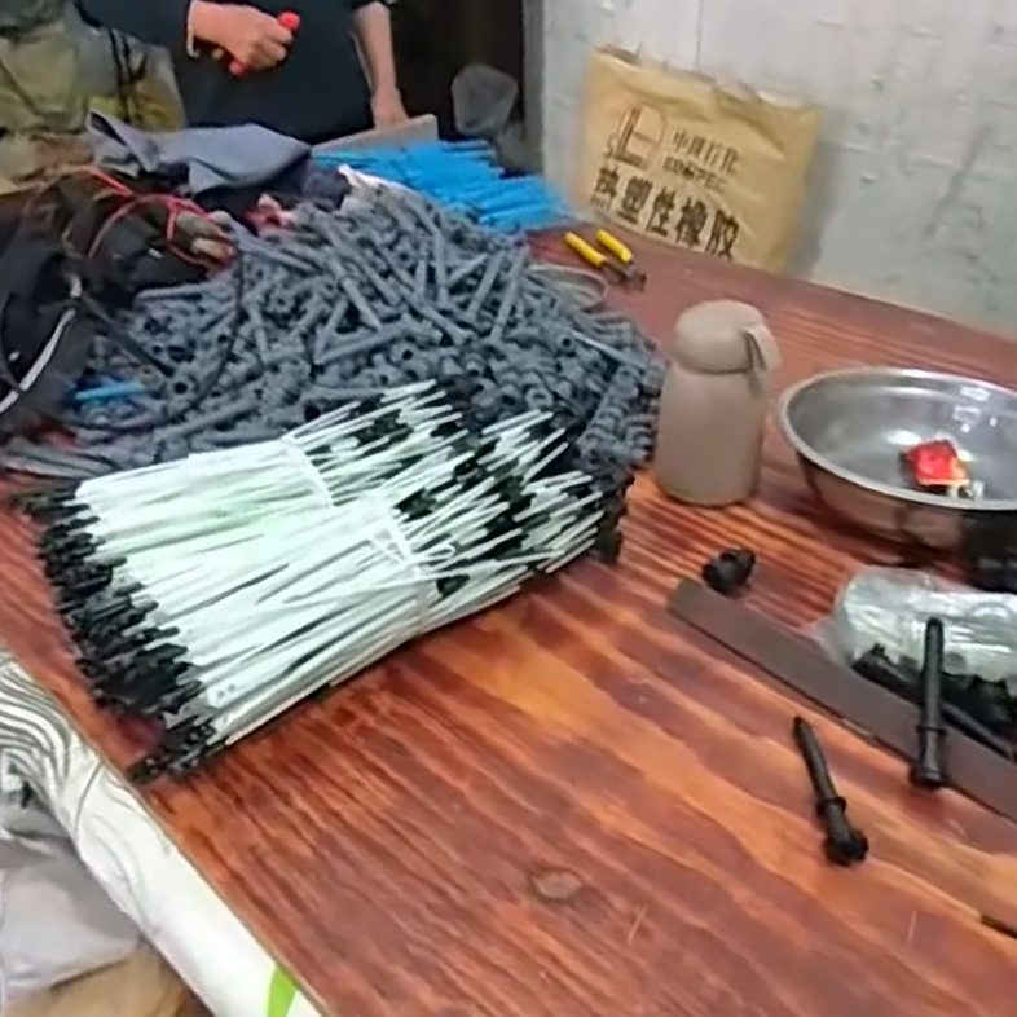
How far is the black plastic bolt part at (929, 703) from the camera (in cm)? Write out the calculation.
Edge pixels: (928, 619), (928, 789)
Real size across the view ≈ 9.3 cm
Size in the image = 789 - 619 = 170 px
Focal length ≈ 980 px
Depth = focal length × real size / size in the image = 980 × 9.3 / 170 = 53.6 cm
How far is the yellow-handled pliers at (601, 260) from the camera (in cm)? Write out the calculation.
Edge pixels: (564, 233), (646, 279)
Real size across the view ≈ 11.5 cm
Size in the image = √((646 - 564)² + (279 - 233)²) = 94 px
Depth = focal length × real size / size in the image = 980 × 11.5 / 94 = 119.9 cm
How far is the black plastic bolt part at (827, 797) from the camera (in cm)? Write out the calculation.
Edge pixels: (794, 718), (863, 860)
Real size across the view ≈ 8.4 cm
Size in the image = √((863 - 794)² + (860 - 718)²) = 158 px
Depth = focal length × real size / size in the image = 980 × 8.4 / 158 = 52.1 cm
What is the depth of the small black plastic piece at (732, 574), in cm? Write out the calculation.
Edge pixels: (701, 570), (753, 570)
Real size across the view ≈ 3.6 cm
Size in the image = 753 - 701 = 52 px
Depth = focal length × real size / size in the image = 980 × 3.6 / 52 = 67.8 cm
